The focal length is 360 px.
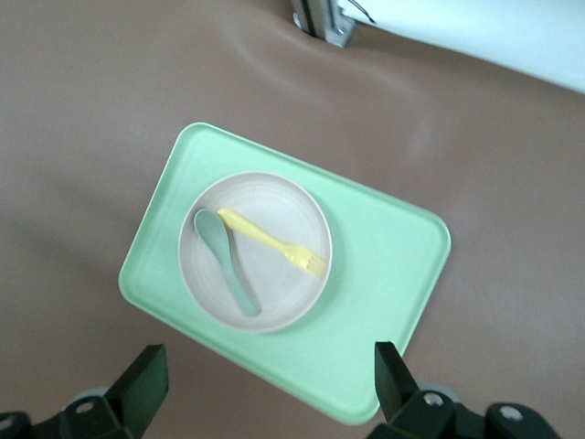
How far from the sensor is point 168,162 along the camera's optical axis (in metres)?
0.480

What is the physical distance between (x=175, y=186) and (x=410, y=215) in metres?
0.312

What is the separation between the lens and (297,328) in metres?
0.439

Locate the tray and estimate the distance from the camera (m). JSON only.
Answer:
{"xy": [384, 274], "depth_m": 0.422}

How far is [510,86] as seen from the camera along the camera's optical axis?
41.0 centimetres

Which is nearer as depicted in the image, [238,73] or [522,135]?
[522,135]

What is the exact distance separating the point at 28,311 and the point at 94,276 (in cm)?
12.4

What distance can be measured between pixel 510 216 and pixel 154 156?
0.462 m

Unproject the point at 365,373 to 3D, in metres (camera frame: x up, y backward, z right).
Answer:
(-0.181, -0.418, 0.083)

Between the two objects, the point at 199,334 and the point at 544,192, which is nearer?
the point at 544,192

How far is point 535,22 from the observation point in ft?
1.204

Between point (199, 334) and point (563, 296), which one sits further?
point (199, 334)

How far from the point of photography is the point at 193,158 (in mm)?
485

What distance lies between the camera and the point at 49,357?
0.508 meters

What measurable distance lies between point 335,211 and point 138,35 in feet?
1.287

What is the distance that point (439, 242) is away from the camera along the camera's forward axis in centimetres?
41.1

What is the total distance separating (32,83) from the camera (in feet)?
1.809

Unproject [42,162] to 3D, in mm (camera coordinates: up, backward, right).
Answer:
(90, -537, -387)
